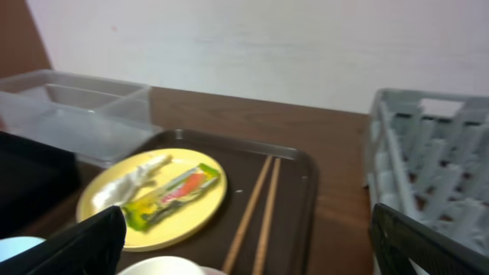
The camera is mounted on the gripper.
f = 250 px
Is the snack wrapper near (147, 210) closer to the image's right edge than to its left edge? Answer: no
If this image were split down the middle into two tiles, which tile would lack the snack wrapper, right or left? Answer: right
